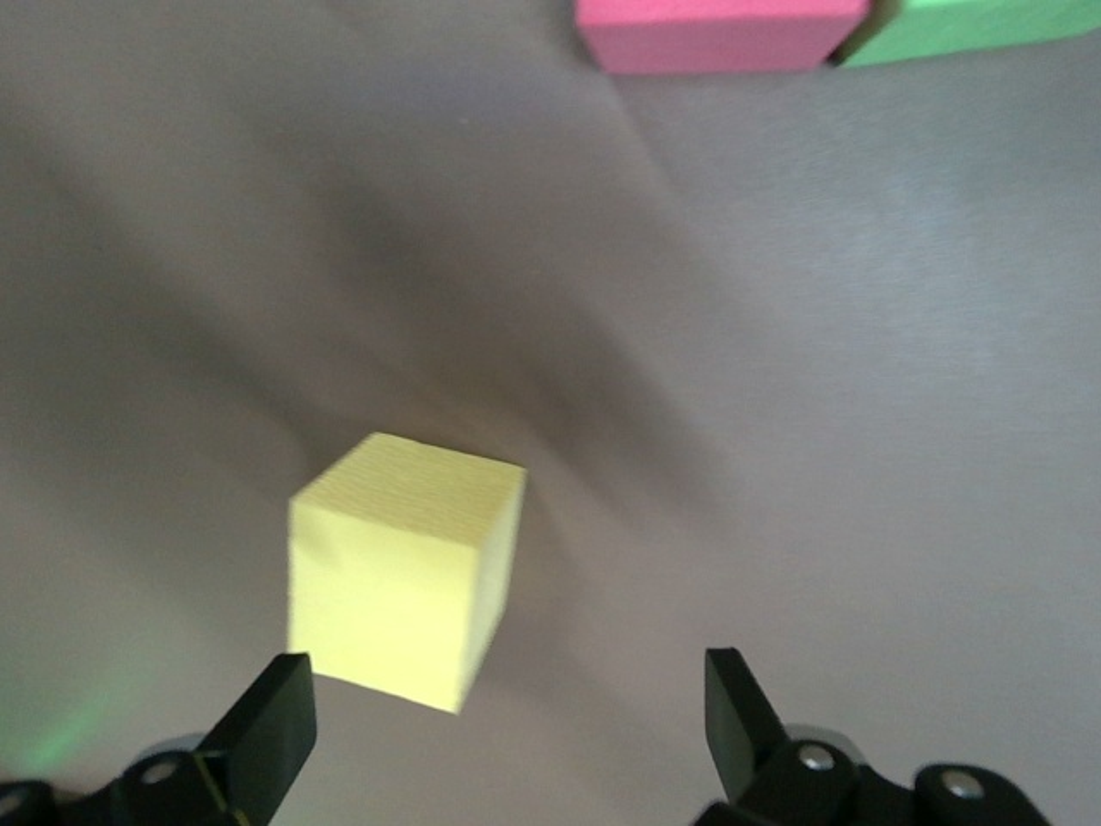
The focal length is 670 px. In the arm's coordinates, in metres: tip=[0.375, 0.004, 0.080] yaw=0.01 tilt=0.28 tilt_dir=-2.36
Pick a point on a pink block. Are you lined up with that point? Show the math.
Pink block: pixel (632, 35)
Where the gripper would land: (570, 508)
Error right in the image ≈ 0.022 m
Error up in the image ≈ 0.144 m
Image right, in the arm's axes = (cos(yaw), sin(yaw)) = (cos(0.01), sin(0.01)) = (1.000, 0.010)
Image up, in the arm's axes = (-sin(yaw), cos(yaw)) = (-0.010, 1.000)
Move = error right * image right + error up * image up = 0.022 * (1.000, 0.010) + 0.144 * (-0.010, 1.000) = (0.021, 0.144) m
Goal = tip + move = (0.375, 0.004) + (0.021, 0.144) = (0.396, 0.148) m
Distance to move = sqrt(0.021^2 + 0.144^2) = 0.146 m
Lined up (within 0.02 m)? 0.146 >= 0.02, so no
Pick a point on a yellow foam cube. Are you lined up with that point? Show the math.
Yellow foam cube: pixel (403, 532)
Where the gripper would land: (570, 508)
Error right in the image ≈ -0.040 m
Error up in the image ≈ 0.015 m, after correcting for the viewing angle (in raw pixels, the point is below the landing spot)
Image right, in the arm's axes = (cos(yaw), sin(yaw)) = (cos(0.01), sin(0.01)) = (1.000, 0.010)
Image up, in the arm's axes = (-sin(yaw), cos(yaw)) = (-0.010, 1.000)
Move = error right * image right + error up * image up = -0.040 * (1.000, 0.010) + 0.015 * (-0.010, 1.000) = (-0.040, 0.015) m
Goal = tip + move = (0.375, 0.004) + (-0.040, 0.015) = (0.335, 0.019) m
Distance to move = sqrt((-0.040)^2 + 0.015^2) = 0.043 m
Lined up (within 0.02 m)? 0.043 >= 0.02, so no
